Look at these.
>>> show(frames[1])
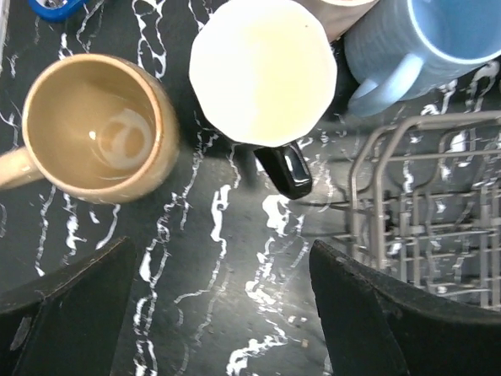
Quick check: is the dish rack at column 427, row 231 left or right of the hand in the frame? Right.
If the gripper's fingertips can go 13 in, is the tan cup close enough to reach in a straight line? Yes.
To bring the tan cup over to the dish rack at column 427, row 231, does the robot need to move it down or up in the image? Down.
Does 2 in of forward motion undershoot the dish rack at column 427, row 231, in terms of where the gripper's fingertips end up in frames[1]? Yes.
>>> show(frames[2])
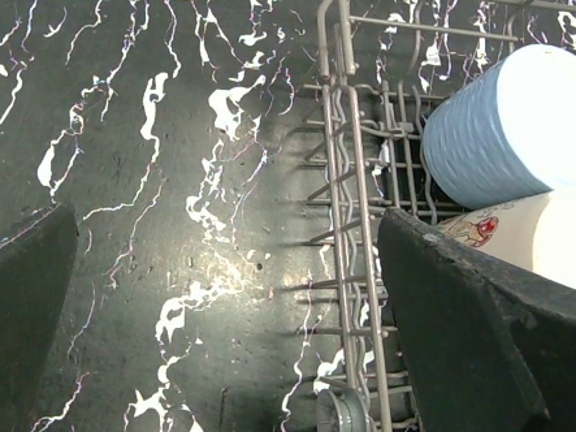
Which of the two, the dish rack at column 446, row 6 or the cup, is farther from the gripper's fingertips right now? The dish rack.
